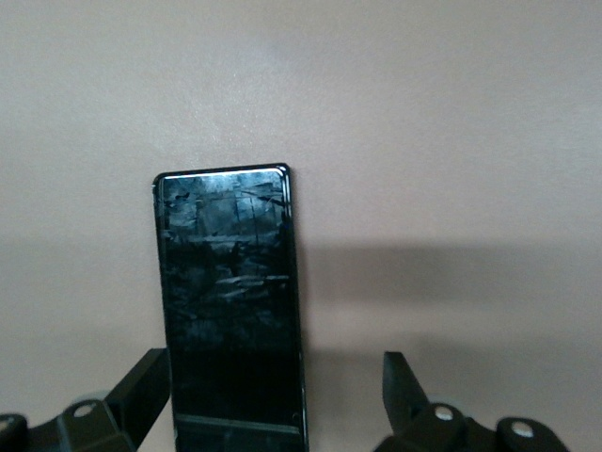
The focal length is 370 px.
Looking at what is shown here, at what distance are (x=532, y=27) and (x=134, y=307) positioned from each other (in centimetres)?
25.1

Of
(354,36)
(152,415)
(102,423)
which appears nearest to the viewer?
(102,423)

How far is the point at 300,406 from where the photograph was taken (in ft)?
0.62

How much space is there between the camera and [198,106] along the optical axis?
0.19m

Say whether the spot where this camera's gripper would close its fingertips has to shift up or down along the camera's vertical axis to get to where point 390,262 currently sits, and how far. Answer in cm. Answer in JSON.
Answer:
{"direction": "up", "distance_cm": 4.2}

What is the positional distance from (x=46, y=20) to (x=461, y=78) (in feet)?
0.72

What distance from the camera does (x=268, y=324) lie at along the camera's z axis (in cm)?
18.8

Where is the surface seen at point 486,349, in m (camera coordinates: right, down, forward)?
(0.096, 0.064, 0.188)

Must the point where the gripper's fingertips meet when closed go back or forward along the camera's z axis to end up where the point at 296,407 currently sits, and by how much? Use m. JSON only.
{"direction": "forward", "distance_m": 0.027}

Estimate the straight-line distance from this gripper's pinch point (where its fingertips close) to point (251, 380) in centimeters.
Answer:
3.8

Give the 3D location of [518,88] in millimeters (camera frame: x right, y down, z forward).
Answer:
(106, -69, 178)

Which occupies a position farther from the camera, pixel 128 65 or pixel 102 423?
pixel 128 65

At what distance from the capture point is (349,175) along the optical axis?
0.615ft

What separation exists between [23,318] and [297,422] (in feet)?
0.55

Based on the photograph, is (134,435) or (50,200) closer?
(134,435)

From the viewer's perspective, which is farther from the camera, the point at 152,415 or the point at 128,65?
the point at 128,65

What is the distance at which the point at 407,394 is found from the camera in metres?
0.12

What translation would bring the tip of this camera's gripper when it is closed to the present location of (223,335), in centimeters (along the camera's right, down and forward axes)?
(-3.1, -0.3, 2.7)

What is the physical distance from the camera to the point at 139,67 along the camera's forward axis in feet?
0.63

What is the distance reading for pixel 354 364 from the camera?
0.637ft

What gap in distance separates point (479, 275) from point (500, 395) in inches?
2.55

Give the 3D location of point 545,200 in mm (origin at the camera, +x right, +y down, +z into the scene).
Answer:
(121, -14, 181)

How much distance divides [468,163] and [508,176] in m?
0.02

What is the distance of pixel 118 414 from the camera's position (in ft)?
0.37

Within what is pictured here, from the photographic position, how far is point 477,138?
0.18 meters

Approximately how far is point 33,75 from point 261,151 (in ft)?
0.43

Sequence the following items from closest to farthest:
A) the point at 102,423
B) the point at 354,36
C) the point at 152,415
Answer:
the point at 102,423 < the point at 152,415 < the point at 354,36
